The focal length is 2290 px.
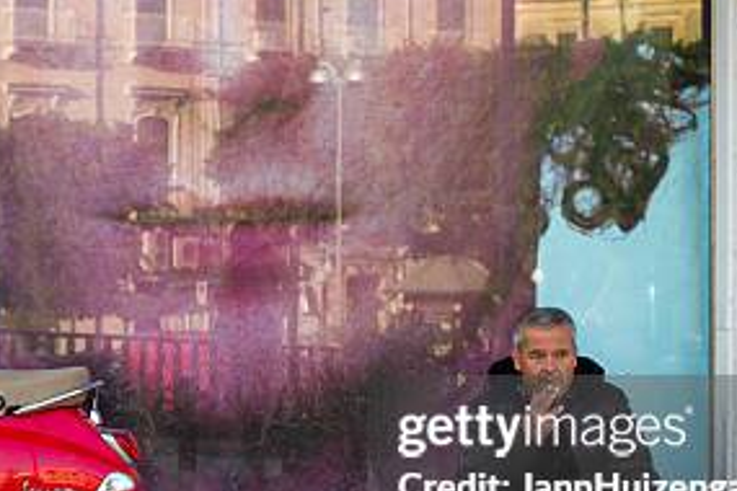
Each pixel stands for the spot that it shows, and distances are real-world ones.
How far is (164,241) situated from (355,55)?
3.17 ft

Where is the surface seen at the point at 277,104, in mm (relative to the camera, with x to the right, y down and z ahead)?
(-327, -510, 8300)

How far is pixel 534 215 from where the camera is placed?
8.29m

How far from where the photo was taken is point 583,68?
8308mm

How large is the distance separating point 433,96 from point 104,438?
1876 mm

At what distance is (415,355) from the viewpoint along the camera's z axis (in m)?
8.30

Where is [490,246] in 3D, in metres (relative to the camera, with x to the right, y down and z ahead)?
(0.44, 0.00, 8.29)

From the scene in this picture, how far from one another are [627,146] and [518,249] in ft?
1.75

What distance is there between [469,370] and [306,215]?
811 mm

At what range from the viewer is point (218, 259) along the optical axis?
829cm

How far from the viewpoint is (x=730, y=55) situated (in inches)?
314

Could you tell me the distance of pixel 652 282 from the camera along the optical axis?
325 inches

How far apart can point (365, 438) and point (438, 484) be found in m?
0.31

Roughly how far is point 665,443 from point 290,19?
2.03 meters

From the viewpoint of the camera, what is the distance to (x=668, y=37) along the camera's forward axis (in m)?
8.30

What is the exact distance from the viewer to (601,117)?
8.29 m

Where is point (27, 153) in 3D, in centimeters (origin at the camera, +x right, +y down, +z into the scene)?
(-123, -33, 824)

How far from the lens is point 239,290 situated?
8290 mm
